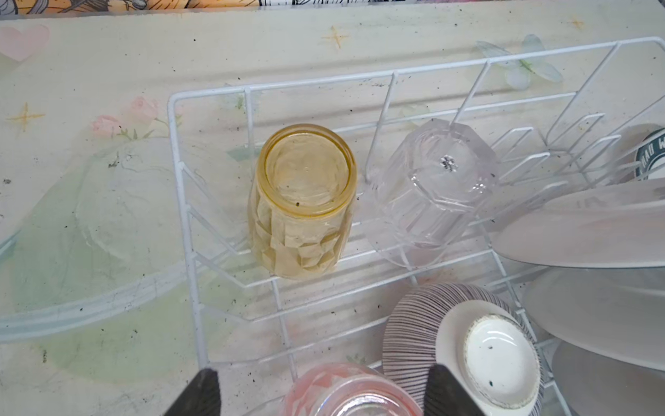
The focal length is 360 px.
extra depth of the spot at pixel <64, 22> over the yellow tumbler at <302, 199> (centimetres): 15.7
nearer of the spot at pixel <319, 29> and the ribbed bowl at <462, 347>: ribbed bowl at <462, 347>
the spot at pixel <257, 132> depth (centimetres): 35.4
